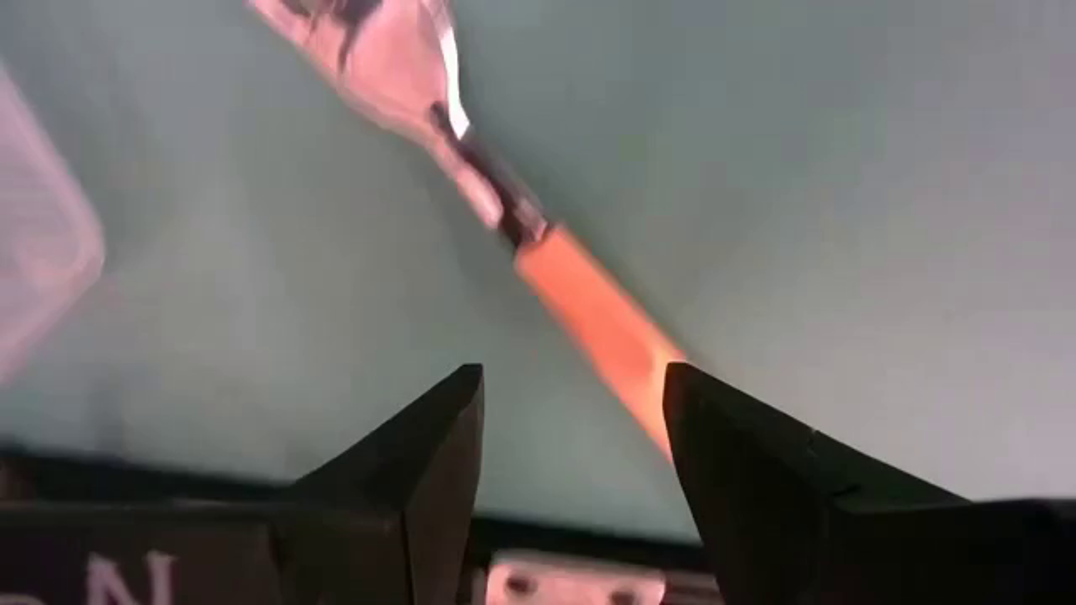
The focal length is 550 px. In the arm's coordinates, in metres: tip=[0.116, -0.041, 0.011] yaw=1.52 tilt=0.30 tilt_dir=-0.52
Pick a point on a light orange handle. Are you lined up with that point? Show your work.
Light orange handle: at (599, 328)
Going straight down, the gripper lands at: (593, 330)
Offset right in the picture ≈ 0.001 m
Offset up in the picture ≈ 0.000 m
Picture right, in the arm's axes = (cos(yaw), sin(yaw)) = (cos(1.52), sin(1.52)) = (0.051, 0.999)
Picture up, in the arm's axes = (-sin(yaw), cos(yaw)) = (-0.999, 0.051)
Move = offset right × picture right + offset up × picture up = 0.001 × (0.051, 0.999) + 0.000 × (-0.999, 0.051) = (0.000, 0.001) m
Target = tip + move = (0.116, -0.041) + (0.000, 0.001) = (0.116, -0.040) m
Length of the move = √(0.000² + 0.001²) = 0.001 m
Lined up (within 0.02 m)? 0.001 < 0.02, so yes
